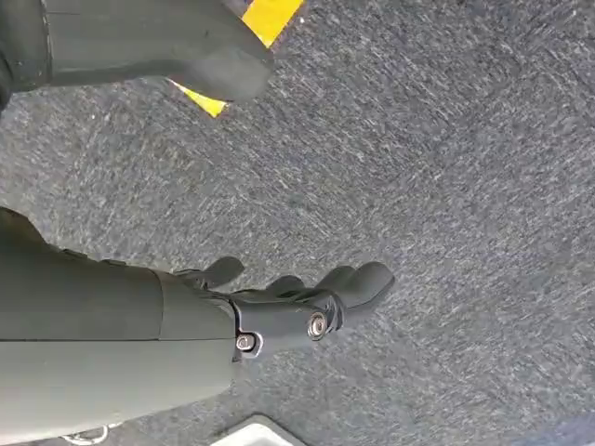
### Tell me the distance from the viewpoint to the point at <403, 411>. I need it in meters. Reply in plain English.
From the viewpoint of this photo, the point at <403, 411> is 0.971 m away.

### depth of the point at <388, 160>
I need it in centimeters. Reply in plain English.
In this image, the depth of the point at <388, 160> is roughly 67.7 cm.

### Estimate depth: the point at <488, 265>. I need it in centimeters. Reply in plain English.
The estimated depth of the point at <488, 265> from the camera is 74.1 cm.

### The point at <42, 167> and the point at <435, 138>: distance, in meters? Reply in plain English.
The point at <42, 167> and the point at <435, 138> are 0.764 m apart.

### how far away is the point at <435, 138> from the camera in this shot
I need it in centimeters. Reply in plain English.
Looking through the camera, the point at <435, 138> is about 64.7 cm away.

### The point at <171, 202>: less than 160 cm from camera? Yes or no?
Yes.

